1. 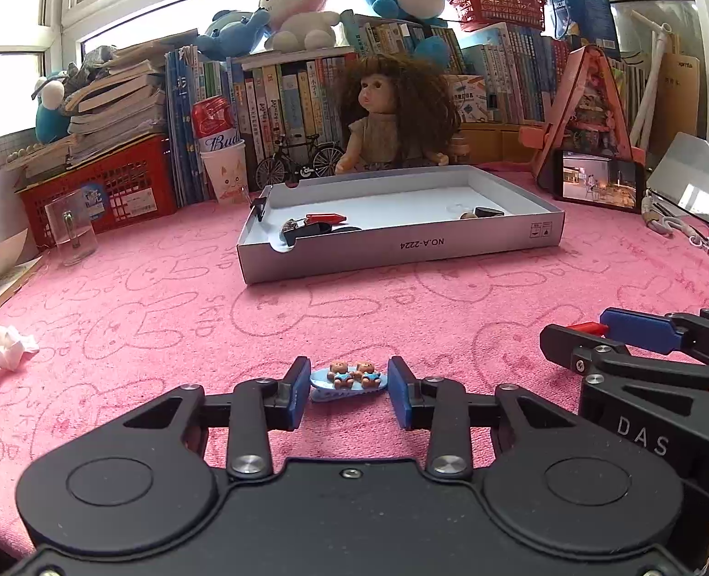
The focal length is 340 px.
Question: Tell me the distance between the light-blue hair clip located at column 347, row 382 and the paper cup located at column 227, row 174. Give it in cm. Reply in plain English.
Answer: About 46 centimetres, straight-line.

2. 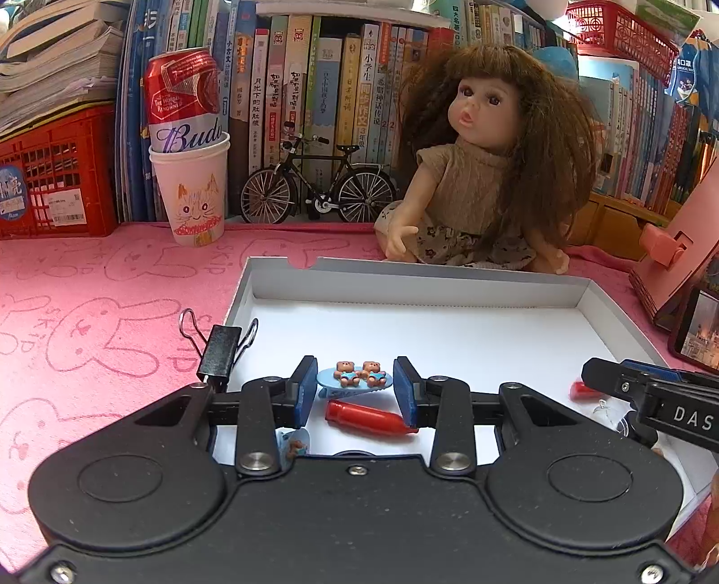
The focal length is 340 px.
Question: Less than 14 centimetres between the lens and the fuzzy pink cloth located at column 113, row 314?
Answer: No

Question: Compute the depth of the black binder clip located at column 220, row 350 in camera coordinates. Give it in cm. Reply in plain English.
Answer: It's roughly 14 centimetres from the lens.

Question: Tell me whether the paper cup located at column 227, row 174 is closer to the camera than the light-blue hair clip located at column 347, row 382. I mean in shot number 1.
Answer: No

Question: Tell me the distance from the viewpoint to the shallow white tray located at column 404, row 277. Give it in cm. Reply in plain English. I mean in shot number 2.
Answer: Maybe 24 centimetres.

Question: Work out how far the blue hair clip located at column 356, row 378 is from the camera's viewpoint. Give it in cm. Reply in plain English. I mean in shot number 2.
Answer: I'd estimate 16 centimetres.

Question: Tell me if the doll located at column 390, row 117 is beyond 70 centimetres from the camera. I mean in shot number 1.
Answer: No

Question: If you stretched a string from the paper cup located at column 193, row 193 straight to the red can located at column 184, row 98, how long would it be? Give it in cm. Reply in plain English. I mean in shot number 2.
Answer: About 8 centimetres.

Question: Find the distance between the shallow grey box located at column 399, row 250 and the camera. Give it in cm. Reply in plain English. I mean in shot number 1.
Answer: Depth: 28 centimetres.

